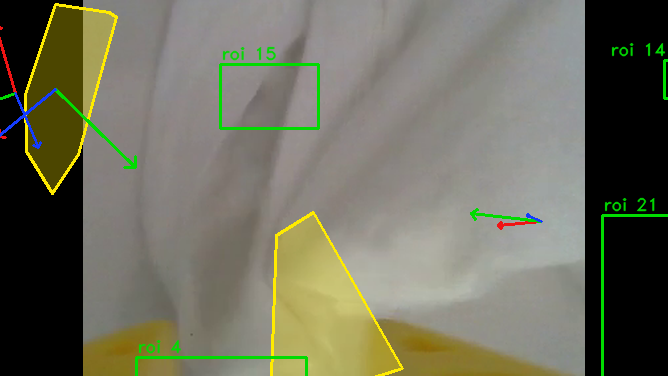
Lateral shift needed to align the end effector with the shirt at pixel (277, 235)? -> 0.3 cm right
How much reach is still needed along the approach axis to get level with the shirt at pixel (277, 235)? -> About 7.6 cm
